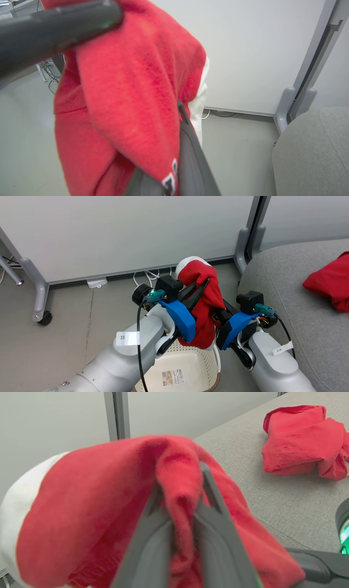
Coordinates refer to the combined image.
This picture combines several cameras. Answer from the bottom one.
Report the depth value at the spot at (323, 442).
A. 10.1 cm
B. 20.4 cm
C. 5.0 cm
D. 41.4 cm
D
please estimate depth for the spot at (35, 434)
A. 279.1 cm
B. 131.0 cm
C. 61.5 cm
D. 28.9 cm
C
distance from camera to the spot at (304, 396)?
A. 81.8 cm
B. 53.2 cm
A
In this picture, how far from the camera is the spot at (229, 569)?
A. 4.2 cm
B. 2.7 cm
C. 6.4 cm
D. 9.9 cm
C
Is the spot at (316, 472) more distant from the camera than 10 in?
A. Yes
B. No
A
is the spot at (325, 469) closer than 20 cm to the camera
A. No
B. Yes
A
